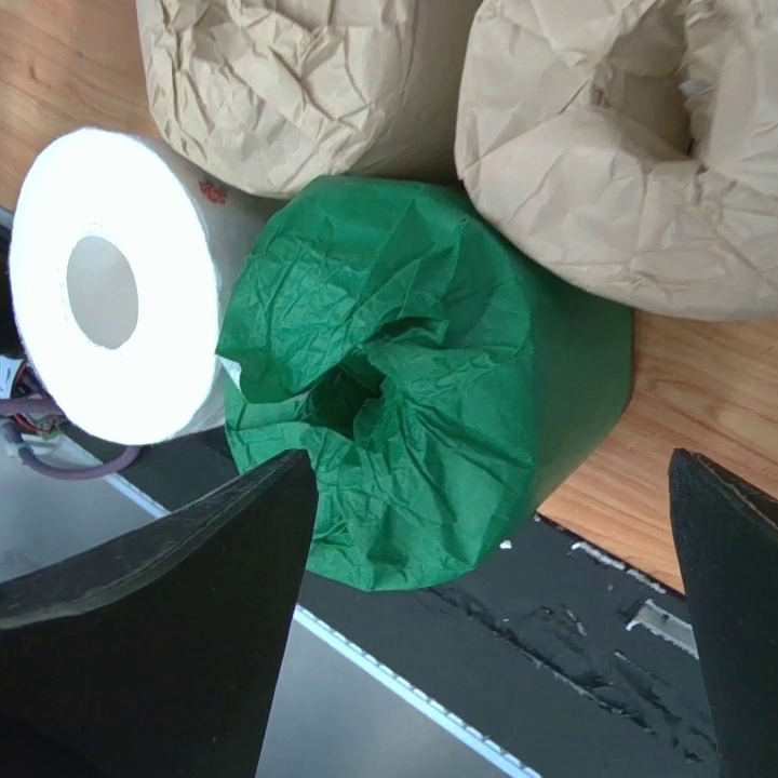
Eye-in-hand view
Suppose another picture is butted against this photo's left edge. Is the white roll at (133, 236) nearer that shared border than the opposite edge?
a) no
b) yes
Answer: b
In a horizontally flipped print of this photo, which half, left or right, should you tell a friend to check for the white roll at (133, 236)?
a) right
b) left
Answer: a
